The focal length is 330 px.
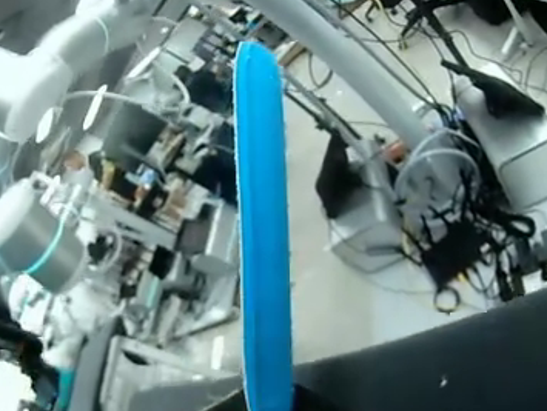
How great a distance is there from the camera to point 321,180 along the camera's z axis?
945 mm

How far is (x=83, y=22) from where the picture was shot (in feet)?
1.504

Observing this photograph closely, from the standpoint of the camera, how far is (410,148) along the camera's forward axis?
0.895 metres

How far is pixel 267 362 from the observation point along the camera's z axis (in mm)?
69

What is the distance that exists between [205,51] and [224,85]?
0.638 meters

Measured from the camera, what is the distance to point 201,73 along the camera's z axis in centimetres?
371.6

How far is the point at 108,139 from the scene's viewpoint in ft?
6.808

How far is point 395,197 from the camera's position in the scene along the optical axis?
86.2cm

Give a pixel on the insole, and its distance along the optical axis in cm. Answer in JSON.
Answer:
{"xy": [264, 279], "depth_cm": 7.1}

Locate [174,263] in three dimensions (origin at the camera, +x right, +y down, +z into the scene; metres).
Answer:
(-0.728, 0.414, 2.306)

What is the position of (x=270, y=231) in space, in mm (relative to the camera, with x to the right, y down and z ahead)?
(-1, 6, 72)

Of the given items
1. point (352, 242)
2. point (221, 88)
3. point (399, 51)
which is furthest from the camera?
point (221, 88)

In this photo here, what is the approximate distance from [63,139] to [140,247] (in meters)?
3.026

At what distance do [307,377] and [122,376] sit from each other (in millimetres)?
1193

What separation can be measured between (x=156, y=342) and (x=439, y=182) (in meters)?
2.626

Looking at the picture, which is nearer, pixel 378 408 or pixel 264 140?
pixel 264 140

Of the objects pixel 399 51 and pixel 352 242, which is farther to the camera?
pixel 399 51

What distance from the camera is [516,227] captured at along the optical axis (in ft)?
2.355
